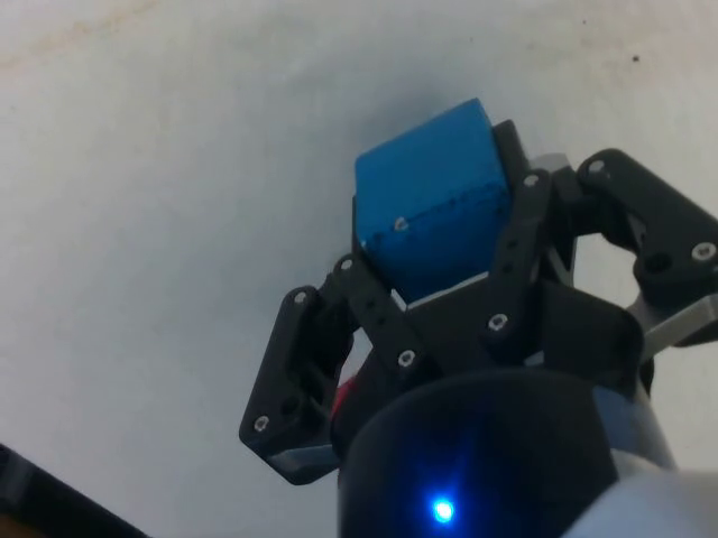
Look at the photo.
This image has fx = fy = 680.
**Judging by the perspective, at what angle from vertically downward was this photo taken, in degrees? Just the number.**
45

